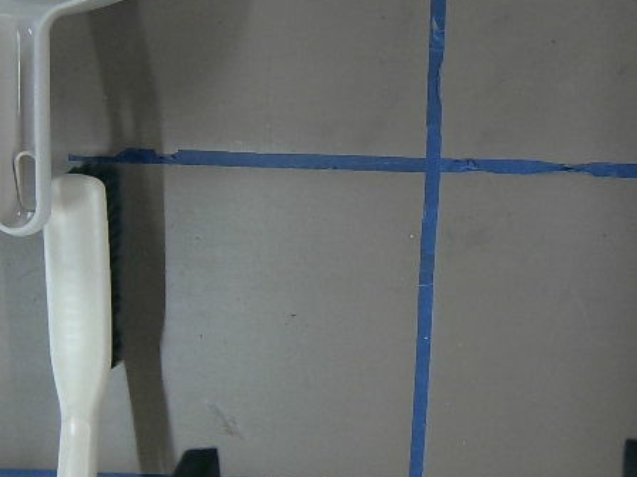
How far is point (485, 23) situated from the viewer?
43.1 cm

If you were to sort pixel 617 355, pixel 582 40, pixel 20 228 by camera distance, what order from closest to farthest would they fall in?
pixel 20 228
pixel 582 40
pixel 617 355

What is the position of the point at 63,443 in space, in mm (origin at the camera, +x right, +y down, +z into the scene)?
(-163, 131, 441)

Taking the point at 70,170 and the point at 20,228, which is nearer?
the point at 20,228

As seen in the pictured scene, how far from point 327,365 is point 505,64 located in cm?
24.4

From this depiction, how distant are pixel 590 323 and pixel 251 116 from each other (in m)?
0.279

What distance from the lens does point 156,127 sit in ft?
1.514

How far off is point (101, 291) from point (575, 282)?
316 mm

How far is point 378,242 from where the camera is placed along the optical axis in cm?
46.2

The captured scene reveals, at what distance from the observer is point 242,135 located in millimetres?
457

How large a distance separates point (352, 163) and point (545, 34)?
15.5 cm

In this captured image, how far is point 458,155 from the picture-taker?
0.448 m

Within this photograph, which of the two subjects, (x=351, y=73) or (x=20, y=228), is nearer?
(x=20, y=228)

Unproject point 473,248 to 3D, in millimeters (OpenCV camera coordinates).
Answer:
(109, 7, 457)

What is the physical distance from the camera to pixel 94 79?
0.460 meters

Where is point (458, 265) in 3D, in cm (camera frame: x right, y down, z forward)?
(9.8, 1.9, 46.0)

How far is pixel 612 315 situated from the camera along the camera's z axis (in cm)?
45.8

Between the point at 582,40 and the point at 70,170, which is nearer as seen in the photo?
the point at 582,40

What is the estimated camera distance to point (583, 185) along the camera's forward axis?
1.457 ft

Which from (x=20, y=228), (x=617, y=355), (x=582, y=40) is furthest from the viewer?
(x=617, y=355)

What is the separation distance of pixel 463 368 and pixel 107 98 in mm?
311

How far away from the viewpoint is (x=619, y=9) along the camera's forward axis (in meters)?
0.423

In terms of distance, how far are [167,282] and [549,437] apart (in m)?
0.297
